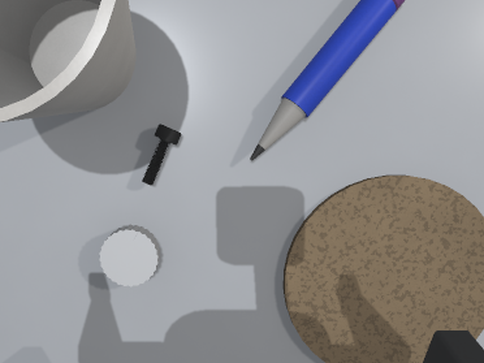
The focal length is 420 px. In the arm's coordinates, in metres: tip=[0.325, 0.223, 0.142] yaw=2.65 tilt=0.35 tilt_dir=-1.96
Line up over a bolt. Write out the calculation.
Bolt: pixel (160, 151)
Spot straight below the gripper: (188, 236)
Error right in the image ≈ -0.013 m
Error up in the image ≈ 0.042 m
Image right, in the arm's axes = (cos(yaw), sin(yaw)) = (cos(2.65), sin(2.65)) = (-0.882, 0.472)
Image up, in the arm's axes = (-sin(yaw), cos(yaw)) = (-0.472, -0.882)
Move = error right × image right + error up × image up = -0.013 × (-0.882, 0.472) + 0.042 × (-0.472, -0.882) = (-0.008, -0.043) m
Goal = tip + move = (0.325, 0.223) + (-0.008, -0.043) = (0.317, 0.180) m
Distance to move = √((-0.008)² + (-0.043)²) = 0.044 m
Already lined up (within 0.02 m)? 0.044 ≥ 0.02, so no
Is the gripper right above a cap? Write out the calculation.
Cap: pixel (130, 255)
Spot straight below the gripper: (188, 236)
Error right in the image ≈ -0.027 m
Error up in the image ≈ -0.007 m
Image right, in the arm's axes = (cos(yaw), sin(yaw)) = (cos(2.65), sin(2.65)) = (-0.882, 0.472)
Image up, in the arm's axes = (-sin(yaw), cos(yaw)) = (-0.472, -0.882)
Move = error right × image right + error up × image up = -0.027 × (-0.882, 0.472) + (-0.007) × (-0.472, -0.882) = (0.027, -0.007) m
Goal = tip + move = (0.325, 0.223) + (0.027, -0.007) = (0.352, 0.216) m
Distance to move = √(0.027² + (-0.007)²) = 0.028 m
Lined up (within 0.02 m)? 0.028 ≥ 0.02, so no
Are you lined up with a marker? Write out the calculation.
Marker: pixel (336, 56)
Spot straight below the gripper: (188, 236)
Error right in the image ≈ 0.062 m
Error up in the image ≈ 0.082 m
Image right, in the arm's axes = (cos(yaw), sin(yaw)) = (cos(2.65), sin(2.65)) = (-0.882, 0.472)
Image up, in the arm's axes = (-sin(yaw), cos(yaw)) = (-0.472, -0.882)
Move = error right × image right + error up × image up = 0.062 × (-0.882, 0.472) + 0.082 × (-0.472, -0.882) = (-0.093, -0.043) m
Goal = tip + move = (0.325, 0.223) + (-0.093, -0.043) = (0.232, 0.180) m
Distance to move = √((-0.093)² + (-0.043)²) = 0.102 m
Lined up (within 0.02 m)? 0.102 ≥ 0.02, so no
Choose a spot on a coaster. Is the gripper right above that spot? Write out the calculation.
Coaster: pixel (389, 275)
Spot straight below the gripper: (188, 236)
Error right in the image ≈ 0.097 m
Error up in the image ≈ -0.016 m
Image right, in the arm's axes = (cos(yaw), sin(yaw)) = (cos(2.65), sin(2.65)) = (-0.882, 0.472)
Image up, in the arm's axes = (-sin(yaw), cos(yaw)) = (-0.472, -0.882)
Move = error right × image right + error up × image up = 0.097 × (-0.882, 0.472) + (-0.016) × (-0.472, -0.882) = (-0.078, 0.060) m
Goal = tip + move = (0.325, 0.223) + (-0.078, 0.060) = (0.247, 0.283) m
Distance to move = √((-0.078)² + 0.060²) = 0.098 m
Lined up (within 0.02 m)? 0.098 ≥ 0.02, so no
